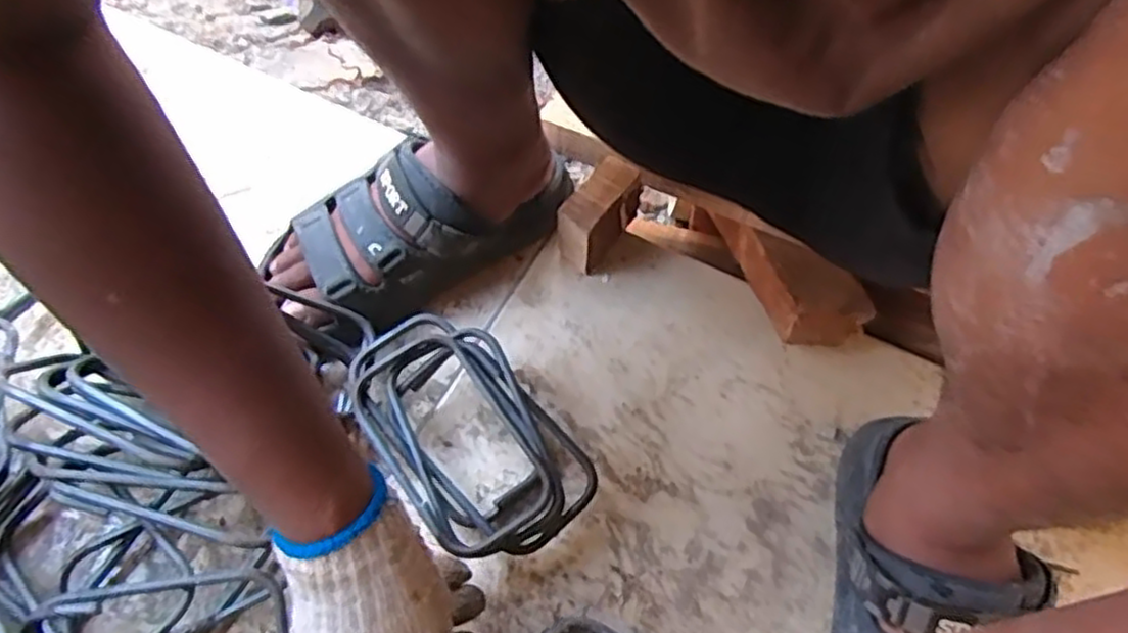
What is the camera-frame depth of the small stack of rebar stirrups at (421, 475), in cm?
49.0
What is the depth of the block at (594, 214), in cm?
58.2
